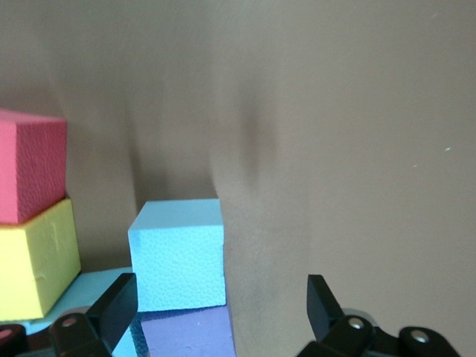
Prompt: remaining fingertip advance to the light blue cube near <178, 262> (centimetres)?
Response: Only counting the approach direction, the light blue cube near <178, 262> is forward of the fingertip plane by 1.3 centimetres.

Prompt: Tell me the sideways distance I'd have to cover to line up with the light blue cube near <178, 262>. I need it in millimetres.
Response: Centering the tool tip on the light blue cube near <178, 262> calls for a sideways translation of 27 millimetres left.

